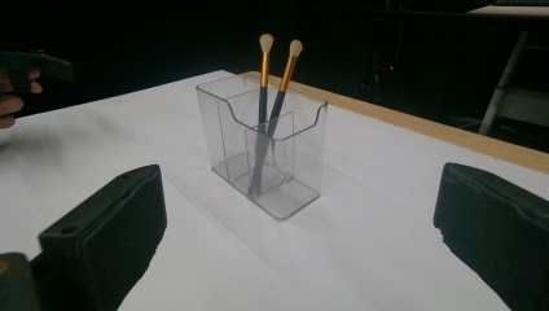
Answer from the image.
(1) What's the camera depth reading for the holder at (x=269, y=156), in centimeters? Roughly is fine. Write numbers in words.
Solution: Twenty-three centimetres
(2) Which of the surface at (x=65, y=68) or the surface at (x=420, y=77) is the shorter distance from the camera?
Solution: The surface at (x=65, y=68)
(3) How far into the scene is the surface at (x=453, y=149), counting from the camera, in centimeters? Roughly is fine. Write numbers in words.
Solution: Thirty-six centimetres
(4) Which one is more distant from the lens: the surface at (x=157, y=93) or the surface at (x=159, y=227)?
Solution: The surface at (x=157, y=93)
(5) Given the surface at (x=425, y=57) and the surface at (x=38, y=222), return the one farther from the camera.
Solution: The surface at (x=425, y=57)
(6) What's the 3D distance the surface at (x=425, y=57) to the holder at (x=269, y=156), in centimeters? Roughly is fine. Write numbers in words.
Solution: One hundred seventy-six centimetres
(7) Estimate the true distance between the surface at (x=157, y=93) and the surface at (x=453, y=149). In centimeters, please. Roughly is fine. Write numbers in words.
Solution: Fifty-three centimetres
